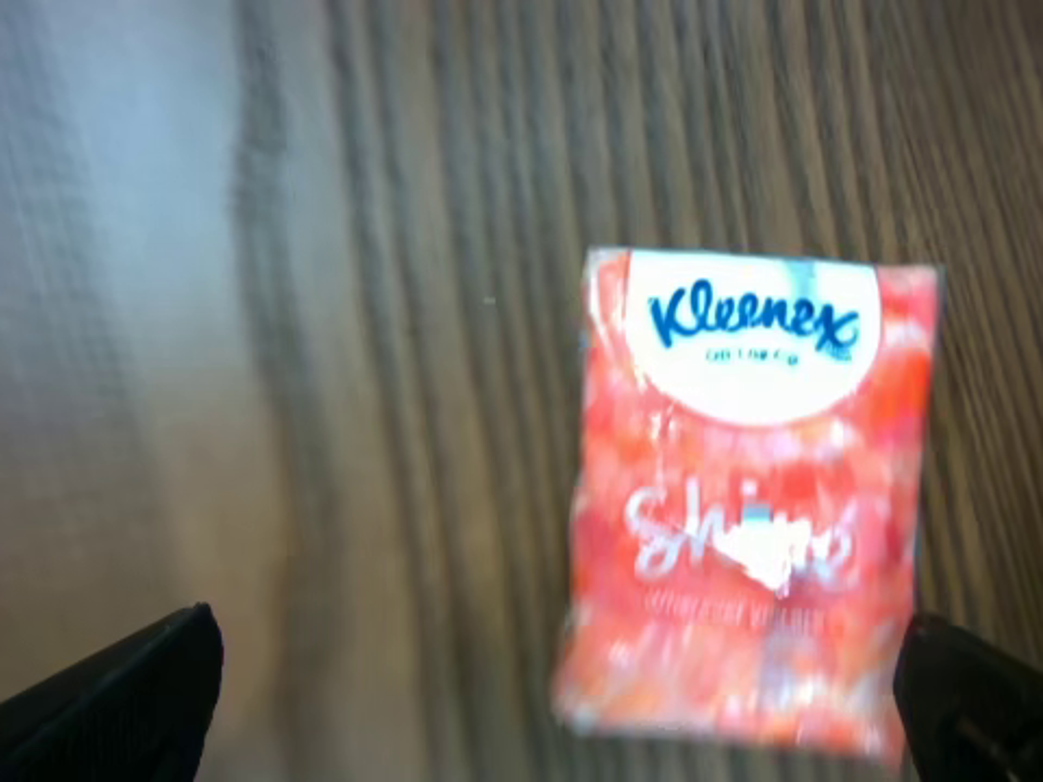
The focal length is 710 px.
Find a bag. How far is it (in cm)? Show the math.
Position in the image: (761, 355)
Endpoints: (727, 737), (764, 258)
Apparent size = √((764 - 727)² + (737 - 258)²) = 480 px
True size ≈ 7.2 cm
Distance from the camera = focal length × true size / apparent size = 710 × 7.2 / 480 = 10.7 cm
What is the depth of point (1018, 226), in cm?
13.1
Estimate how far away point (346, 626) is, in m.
0.138
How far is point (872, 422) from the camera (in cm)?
10.3
